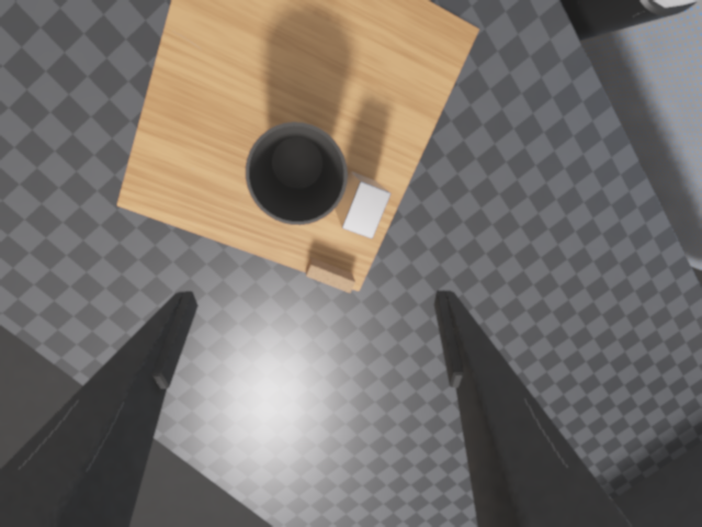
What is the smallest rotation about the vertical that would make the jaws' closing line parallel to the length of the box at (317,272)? approximately 25°
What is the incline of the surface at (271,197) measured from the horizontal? approximately 83°
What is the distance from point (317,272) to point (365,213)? approximately 10.5 centimetres
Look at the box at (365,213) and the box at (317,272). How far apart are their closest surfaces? approximately 6.1 centimetres
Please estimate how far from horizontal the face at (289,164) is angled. approximately 0°
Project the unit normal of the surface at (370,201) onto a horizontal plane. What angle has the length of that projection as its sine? approximately 0°
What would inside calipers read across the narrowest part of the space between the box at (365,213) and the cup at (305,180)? approximately 1.6 centimetres
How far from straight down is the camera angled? approximately 20°
